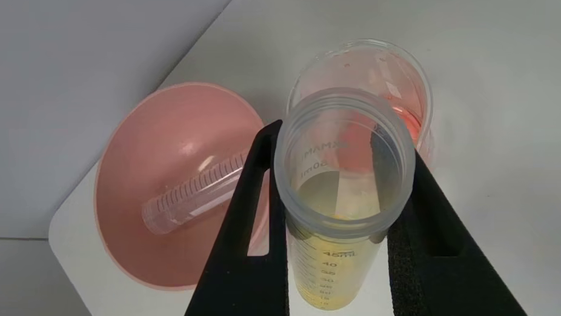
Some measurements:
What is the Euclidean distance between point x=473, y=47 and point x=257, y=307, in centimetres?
30.2
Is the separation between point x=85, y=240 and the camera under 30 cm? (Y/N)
N
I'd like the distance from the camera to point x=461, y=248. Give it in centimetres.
7.6
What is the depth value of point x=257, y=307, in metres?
0.069
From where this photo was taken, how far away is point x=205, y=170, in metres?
0.345
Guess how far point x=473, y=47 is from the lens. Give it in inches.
11.8
